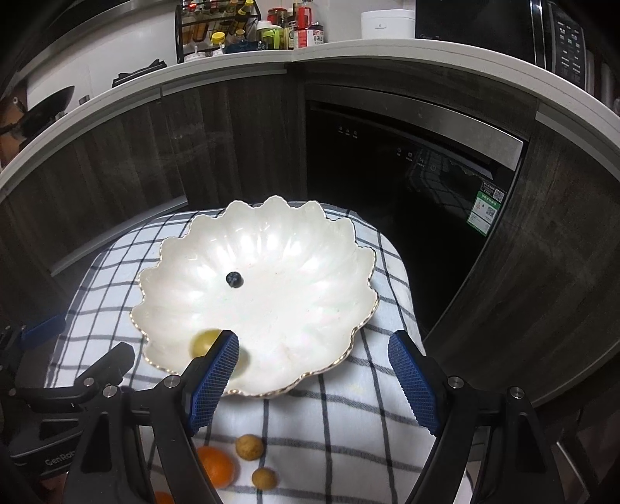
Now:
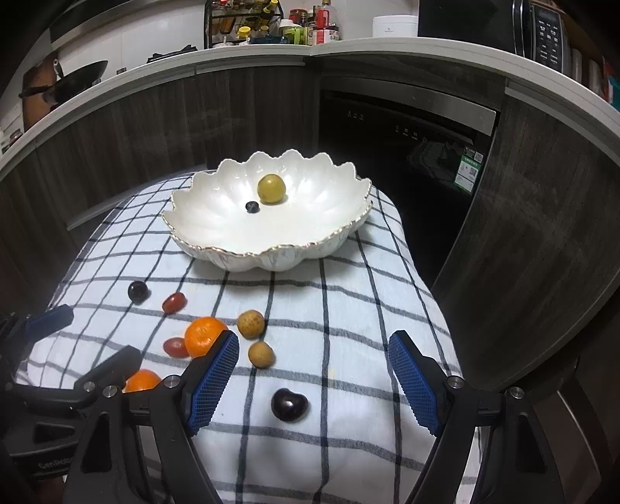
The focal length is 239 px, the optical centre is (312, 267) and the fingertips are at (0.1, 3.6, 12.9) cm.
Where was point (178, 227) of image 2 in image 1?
[148, 323]
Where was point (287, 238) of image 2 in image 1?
[277, 325]
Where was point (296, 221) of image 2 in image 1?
[285, 297]
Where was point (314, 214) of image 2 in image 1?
[306, 288]
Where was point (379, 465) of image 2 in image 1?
out of view
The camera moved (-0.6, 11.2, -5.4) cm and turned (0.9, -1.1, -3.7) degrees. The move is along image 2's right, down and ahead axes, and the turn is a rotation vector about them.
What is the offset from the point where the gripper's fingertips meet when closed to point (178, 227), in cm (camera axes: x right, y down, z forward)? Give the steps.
Same point in image 1: (148, 323)
Lens distortion: too large to triangulate
Depth ≈ 27.2 cm
Right of the camera ≈ -17.5 cm
Down from the camera ≈ -5.1 cm
From the fingertips = (right, down, depth) - fingertips = (-17.5, -5.1, 27.2) - (0.1, 3.6, 12.9) = (-17.6, -8.7, 14.3) cm
Would the fingertips close on that exact spot? no
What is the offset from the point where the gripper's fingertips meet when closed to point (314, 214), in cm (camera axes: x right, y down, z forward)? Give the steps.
Same point in image 1: (306, 288)
Lens distortion: small
Without the rotation = (306, 288) rotated by (-0.9, 1.1, 3.7) degrees = (309, 291)
Disparity in y = 291 - 214 = 77 px
Pixels from centre = 291 - 267 = 24 px
Depth = (focal length · move down - pixels from centre · move ahead) / disparity = (239 · 11.2 - 24 · (-5.4)) / 77 = (2676.8 - (-129.6)) / 77 = 2806.4 / 77 = 36.4 cm
Right of the camera = (x - centre x) · depth / focal length = (314 - 312) · 36.4 / 239 = 0.3 cm
Down from the camera = (y - centre y) · depth / focal length = (214 - 267) · 36.4 / 239 = -8.1 cm
From the fingertips = (right, down, depth) - fingertips = (0.3, -8.1, 36.4) - (0.1, 3.6, 12.9) = (0.2, -11.7, 23.5) cm
Would the fingertips close on that exact spot? no
